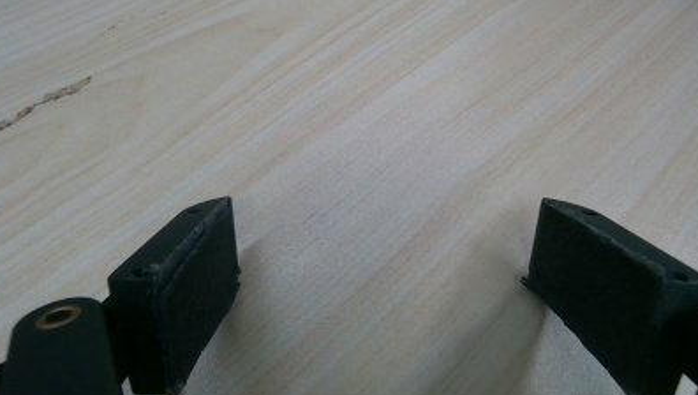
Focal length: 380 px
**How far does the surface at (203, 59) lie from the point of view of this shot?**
About 14.4 cm.

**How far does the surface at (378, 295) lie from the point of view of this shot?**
About 10.3 cm.

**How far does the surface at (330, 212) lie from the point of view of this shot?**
About 11.5 cm.

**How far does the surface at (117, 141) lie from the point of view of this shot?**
About 12.6 cm.

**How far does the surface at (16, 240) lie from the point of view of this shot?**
About 11.0 cm.

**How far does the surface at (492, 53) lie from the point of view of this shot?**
About 14.5 cm.

